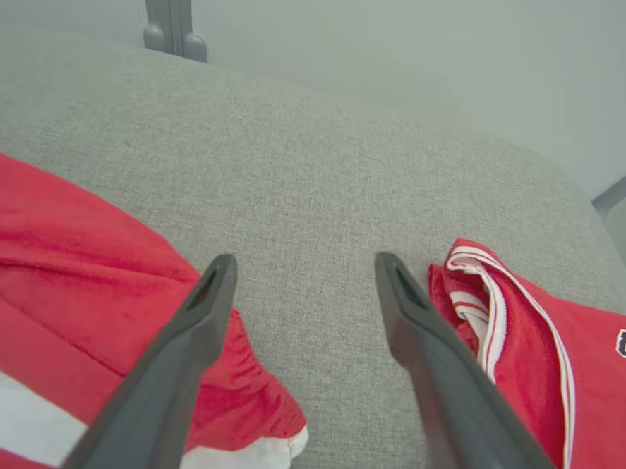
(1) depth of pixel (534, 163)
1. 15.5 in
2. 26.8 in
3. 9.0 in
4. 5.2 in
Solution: 1.
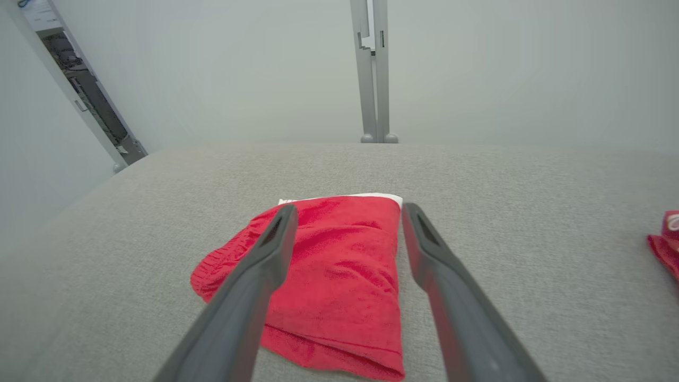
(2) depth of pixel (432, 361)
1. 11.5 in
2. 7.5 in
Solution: 2.
